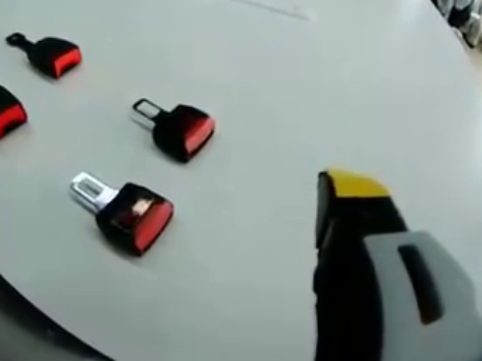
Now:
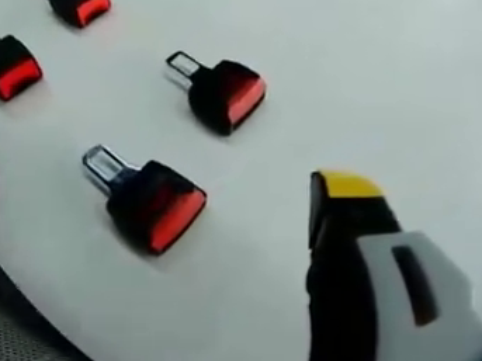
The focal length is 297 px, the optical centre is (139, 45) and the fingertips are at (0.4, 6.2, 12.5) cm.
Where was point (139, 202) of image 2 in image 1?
[121, 214]
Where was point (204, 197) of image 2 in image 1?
[172, 208]
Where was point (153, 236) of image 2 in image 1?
[136, 238]
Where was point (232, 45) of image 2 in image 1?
[186, 92]
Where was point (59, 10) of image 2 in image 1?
[36, 62]
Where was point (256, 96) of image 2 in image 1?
[207, 131]
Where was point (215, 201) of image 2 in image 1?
[181, 212]
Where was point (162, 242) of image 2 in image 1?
[142, 244]
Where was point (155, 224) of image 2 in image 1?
[136, 229]
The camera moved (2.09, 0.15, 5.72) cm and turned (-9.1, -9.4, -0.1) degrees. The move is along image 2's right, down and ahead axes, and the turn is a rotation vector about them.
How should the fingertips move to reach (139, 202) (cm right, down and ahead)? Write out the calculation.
Same point in image 1: (121, 214)
Lens distortion: too large to triangulate
Depth by eye: about 15.7 cm
Right of the camera: about 0.0 cm
Down from the camera: about 9.3 cm
Offset = (right, down, depth) - fingertips = (0.0, 9.3, 15.7) - (0.4, 6.2, 12.5) = (-0.4, 3.1, 3.2) cm
Is that point where the fingertips would close? no
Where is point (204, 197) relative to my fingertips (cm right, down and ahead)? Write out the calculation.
Same point in image 1: (172, 208)
Lens distortion: too large to triangulate
Depth by eye: about 16.1 cm
Right of the camera: about 4.0 cm
Down from the camera: about 9.3 cm
Offset = (right, down, depth) - fingertips = (4.0, 9.3, 16.1) - (0.4, 6.2, 12.5) = (3.6, 3.1, 3.6) cm
Is that point where the fingertips would close? no
